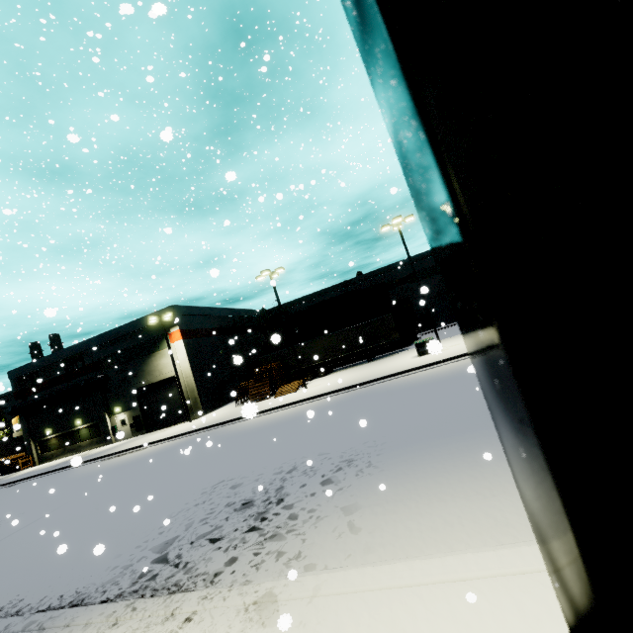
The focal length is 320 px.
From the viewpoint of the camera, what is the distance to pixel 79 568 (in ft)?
25.0

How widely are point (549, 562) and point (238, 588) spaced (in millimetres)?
5872

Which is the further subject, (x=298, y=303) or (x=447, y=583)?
(x=298, y=303)

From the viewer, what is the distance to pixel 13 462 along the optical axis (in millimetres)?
33938

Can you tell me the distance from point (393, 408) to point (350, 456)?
4.02 m

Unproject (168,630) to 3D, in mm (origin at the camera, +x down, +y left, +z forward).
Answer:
(4283, 2017, 4316)

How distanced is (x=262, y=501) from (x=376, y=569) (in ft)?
15.2

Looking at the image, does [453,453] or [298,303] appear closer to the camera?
[453,453]

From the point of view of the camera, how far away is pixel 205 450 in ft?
52.5

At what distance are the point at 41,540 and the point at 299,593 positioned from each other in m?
11.6

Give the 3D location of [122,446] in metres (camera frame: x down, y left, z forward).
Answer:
(10.86, 16.22, 26.42)

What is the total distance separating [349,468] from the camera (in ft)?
27.2

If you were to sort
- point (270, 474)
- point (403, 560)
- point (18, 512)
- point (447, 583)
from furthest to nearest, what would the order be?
point (18, 512) > point (270, 474) > point (403, 560) > point (447, 583)

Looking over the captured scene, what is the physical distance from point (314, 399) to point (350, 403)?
470 centimetres

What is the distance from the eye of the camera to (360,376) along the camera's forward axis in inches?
877

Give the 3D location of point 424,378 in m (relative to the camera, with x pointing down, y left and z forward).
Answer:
(3.16, -5.54, 16.20)

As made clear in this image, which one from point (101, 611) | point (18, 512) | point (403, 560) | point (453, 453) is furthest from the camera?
point (18, 512)

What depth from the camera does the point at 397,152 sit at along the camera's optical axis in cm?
41

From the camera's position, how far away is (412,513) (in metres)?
5.57

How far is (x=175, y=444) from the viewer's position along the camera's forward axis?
20594mm

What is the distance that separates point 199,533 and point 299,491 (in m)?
2.47

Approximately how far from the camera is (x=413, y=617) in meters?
3.36

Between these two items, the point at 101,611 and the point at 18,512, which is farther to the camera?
the point at 18,512
